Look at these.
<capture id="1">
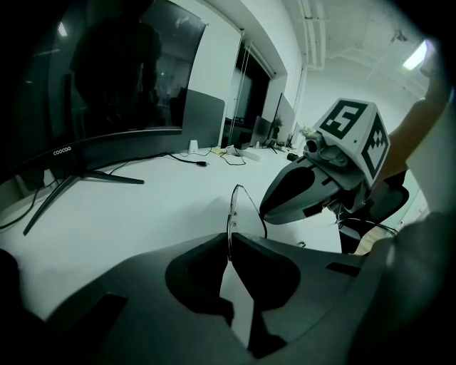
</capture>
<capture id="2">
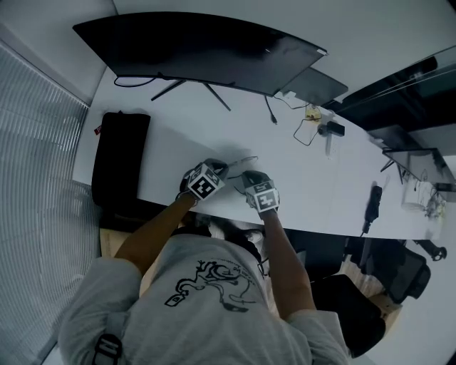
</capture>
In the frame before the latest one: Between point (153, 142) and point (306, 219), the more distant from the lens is point (153, 142).
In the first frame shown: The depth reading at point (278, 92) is 117cm.
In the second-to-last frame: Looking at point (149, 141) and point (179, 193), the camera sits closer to point (179, 193).
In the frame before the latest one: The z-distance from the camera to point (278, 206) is 14cm.
